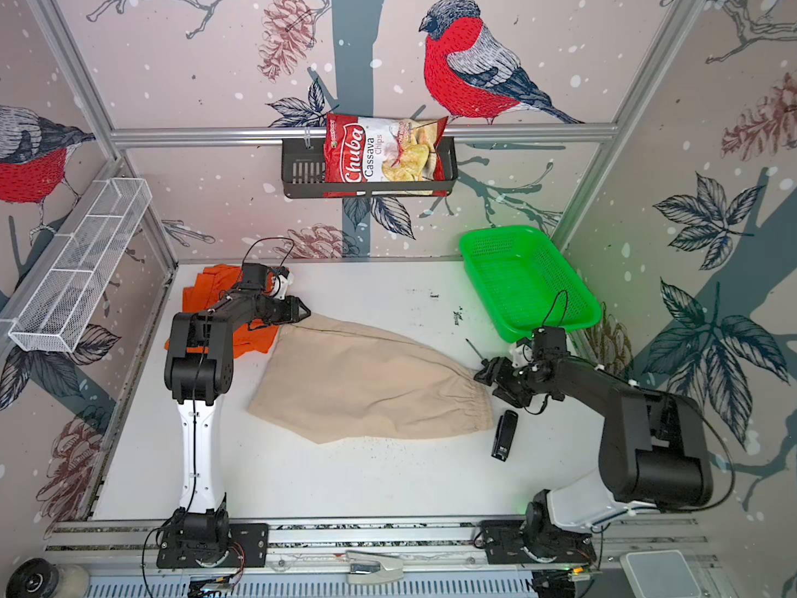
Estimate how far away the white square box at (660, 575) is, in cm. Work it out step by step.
Edge pixels: (628, 578), (693, 572)
True size ~ 12.0 cm
Size in pixels = sqrt((693 - 628)**2 + (578 - 572)**2) = 65 px
Focal length ~ 400 px
Depth = focal length * true size / size in pixels = 400 * 12.0 / 65 = 73.8 cm
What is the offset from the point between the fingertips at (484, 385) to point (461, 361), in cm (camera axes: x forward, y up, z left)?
4.7, 4.9, 4.0
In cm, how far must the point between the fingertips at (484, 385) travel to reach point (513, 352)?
10.5
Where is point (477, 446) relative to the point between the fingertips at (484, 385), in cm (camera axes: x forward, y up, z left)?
-8.4, -11.4, 4.6
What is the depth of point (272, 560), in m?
0.736
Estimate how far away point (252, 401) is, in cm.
92.9
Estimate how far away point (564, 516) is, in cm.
61.5
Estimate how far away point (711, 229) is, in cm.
71.2
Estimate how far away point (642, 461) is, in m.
0.456
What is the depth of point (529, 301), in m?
1.127
